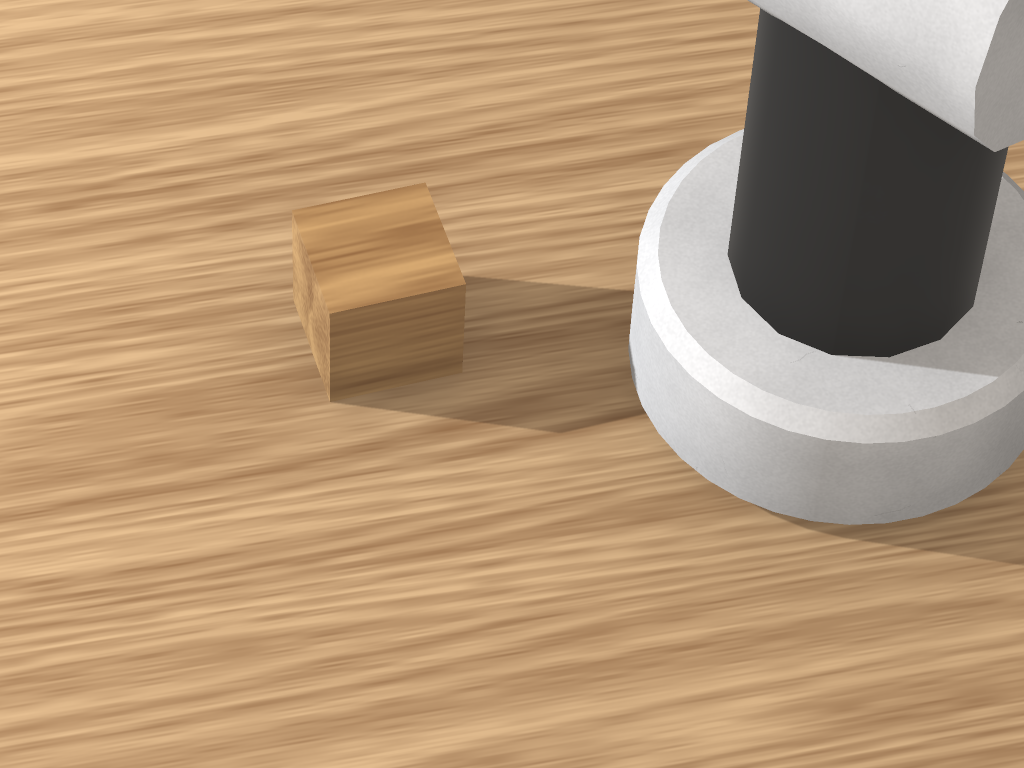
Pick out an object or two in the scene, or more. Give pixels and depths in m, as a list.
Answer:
- block (378, 291): 0.711 m

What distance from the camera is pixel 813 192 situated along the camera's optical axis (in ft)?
2.181

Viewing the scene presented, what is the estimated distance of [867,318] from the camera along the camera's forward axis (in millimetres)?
688

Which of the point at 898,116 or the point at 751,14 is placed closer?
the point at 898,116

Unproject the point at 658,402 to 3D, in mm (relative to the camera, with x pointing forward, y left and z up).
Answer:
(716, -30, -4)

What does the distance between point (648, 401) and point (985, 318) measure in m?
0.071

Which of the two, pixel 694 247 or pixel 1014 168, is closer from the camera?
pixel 694 247

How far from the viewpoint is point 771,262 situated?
68.8cm

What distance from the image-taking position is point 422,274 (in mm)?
714

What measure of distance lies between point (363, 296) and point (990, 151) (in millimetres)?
132

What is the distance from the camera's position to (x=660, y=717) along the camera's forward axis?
68.3cm

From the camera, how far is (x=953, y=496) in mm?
711

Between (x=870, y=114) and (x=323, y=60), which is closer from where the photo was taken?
(x=870, y=114)

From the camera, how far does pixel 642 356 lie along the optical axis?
718 mm

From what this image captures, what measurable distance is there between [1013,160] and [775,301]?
10.9cm

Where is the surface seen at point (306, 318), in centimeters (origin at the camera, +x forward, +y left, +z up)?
(73.5, 4.3, 1.4)

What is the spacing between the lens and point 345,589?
0.700 m

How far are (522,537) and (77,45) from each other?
0.550ft
